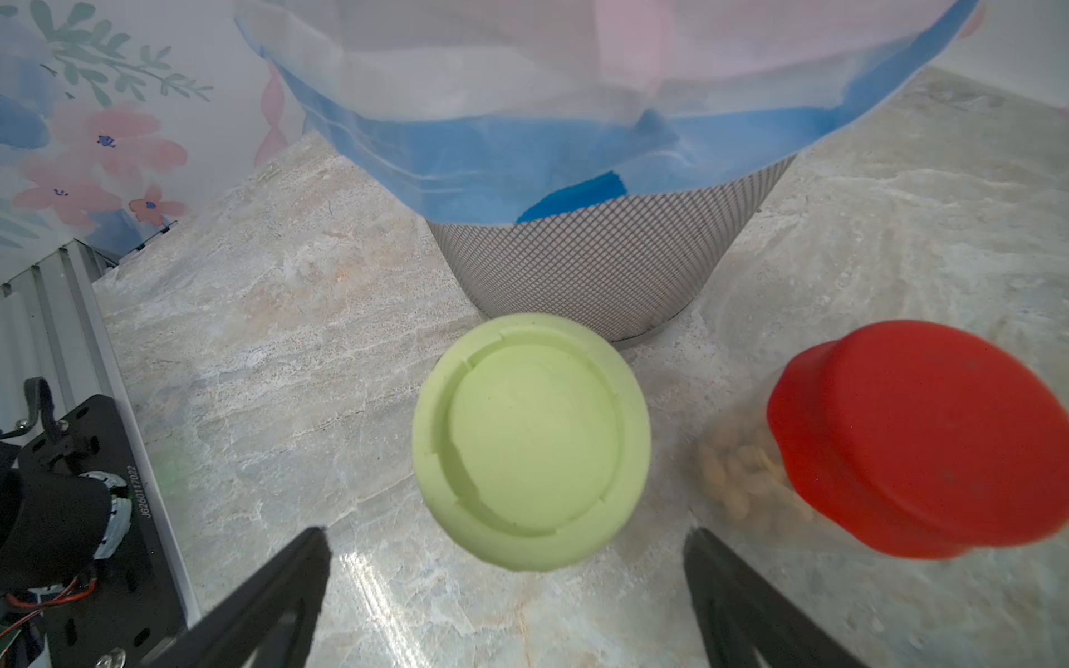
How wide should I open the fingers to get around the green lid?

That'd be about 0.079m.

I'd like the distance from the camera to the jar located at (896,446).

The jar located at (896,446) sits about 0.114m away.

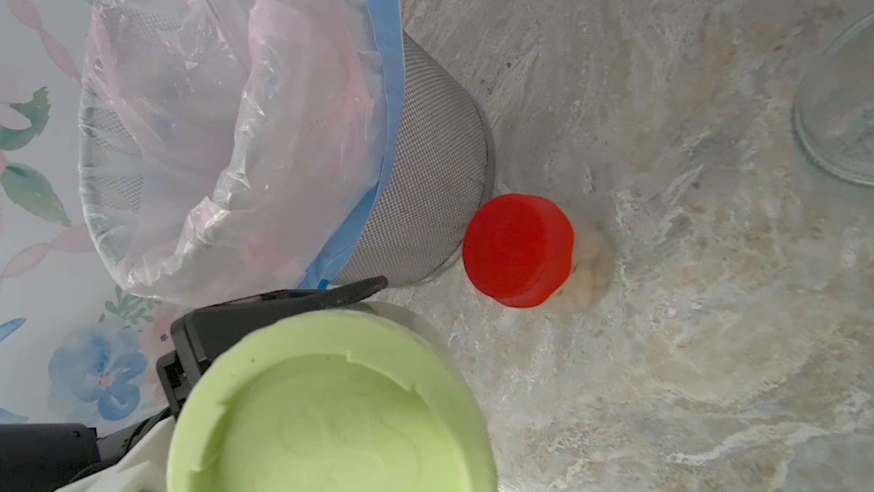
How wide should I open the fingers to get around the red lid located at (517,249)?

That'd be about 0.071m.

I'd like the distance from the camera to the green lid located at (333,467).

The green lid located at (333,467) sits about 0.117m away.

